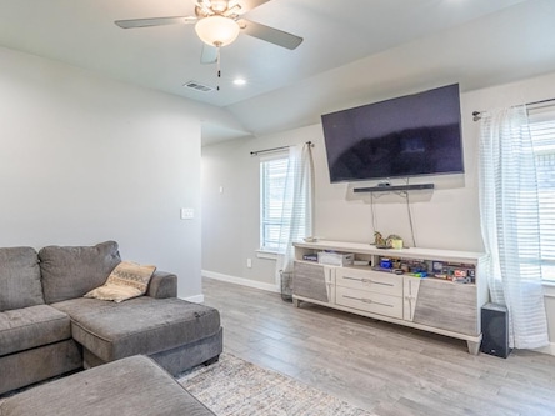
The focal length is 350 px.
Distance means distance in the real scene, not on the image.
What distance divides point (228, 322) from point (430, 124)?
288 centimetres

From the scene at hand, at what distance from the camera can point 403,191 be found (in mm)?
3946

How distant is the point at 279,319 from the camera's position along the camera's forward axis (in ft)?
12.8

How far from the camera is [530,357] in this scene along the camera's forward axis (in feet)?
9.81

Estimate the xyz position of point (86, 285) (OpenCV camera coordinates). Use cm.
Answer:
(-171, 70, 305)

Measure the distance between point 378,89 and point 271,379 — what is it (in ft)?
10.1

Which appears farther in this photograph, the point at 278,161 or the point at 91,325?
the point at 278,161

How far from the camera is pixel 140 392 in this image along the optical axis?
1.44m

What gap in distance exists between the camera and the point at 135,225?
12.8 feet

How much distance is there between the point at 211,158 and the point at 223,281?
7.11 feet

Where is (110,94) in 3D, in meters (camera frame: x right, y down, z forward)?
(-1.80, -1.22, 3.72)

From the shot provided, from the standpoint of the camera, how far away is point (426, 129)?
11.5ft

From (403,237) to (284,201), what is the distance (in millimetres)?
1715

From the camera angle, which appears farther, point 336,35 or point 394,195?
point 394,195

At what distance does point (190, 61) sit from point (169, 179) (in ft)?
4.74

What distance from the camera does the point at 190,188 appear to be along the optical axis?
442 centimetres

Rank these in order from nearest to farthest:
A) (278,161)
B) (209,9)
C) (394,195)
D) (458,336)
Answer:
(209,9)
(458,336)
(394,195)
(278,161)

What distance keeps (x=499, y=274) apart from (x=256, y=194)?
3315mm

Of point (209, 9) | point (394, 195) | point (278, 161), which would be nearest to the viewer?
point (209, 9)

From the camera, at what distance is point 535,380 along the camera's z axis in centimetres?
261

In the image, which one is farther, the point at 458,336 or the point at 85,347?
the point at 458,336

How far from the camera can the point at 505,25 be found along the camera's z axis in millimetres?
2785

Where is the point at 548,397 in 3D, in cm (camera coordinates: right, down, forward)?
(176, 124, 237)
